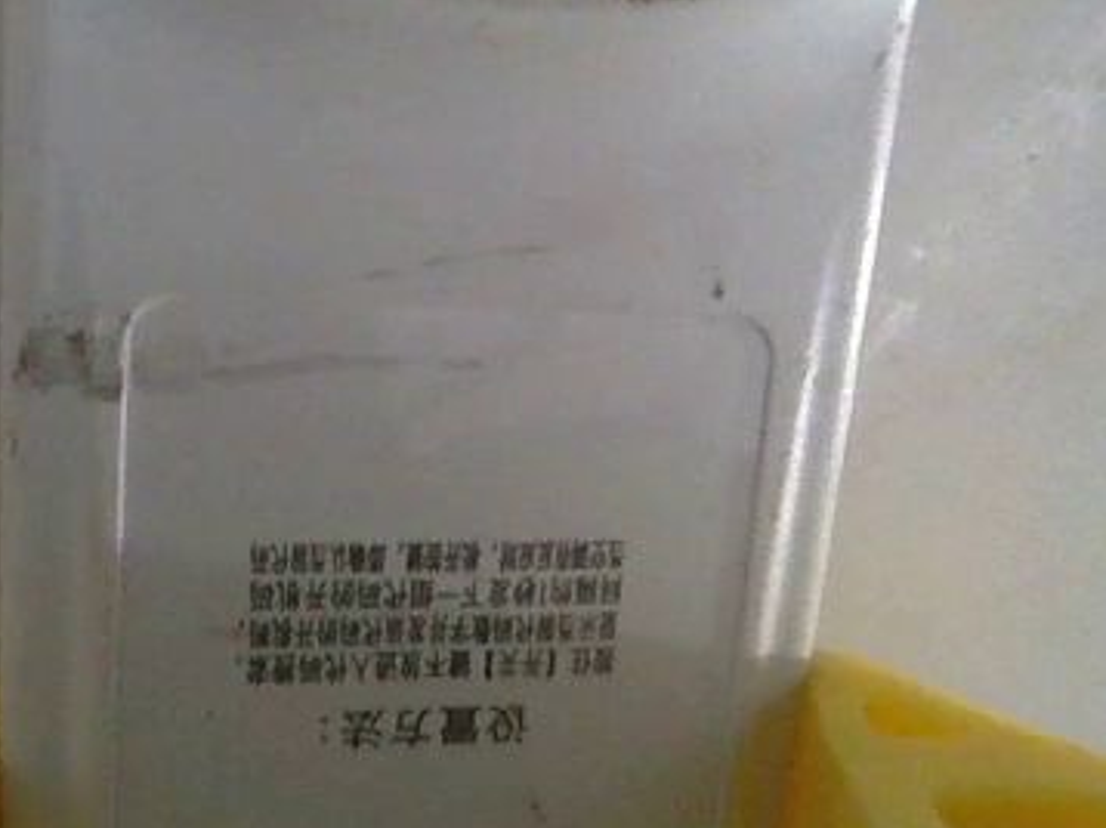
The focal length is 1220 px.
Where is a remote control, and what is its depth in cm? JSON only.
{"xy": [468, 13], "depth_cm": 6.6}
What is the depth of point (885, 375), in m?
0.095
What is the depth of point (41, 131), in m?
0.066
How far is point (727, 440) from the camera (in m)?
0.076
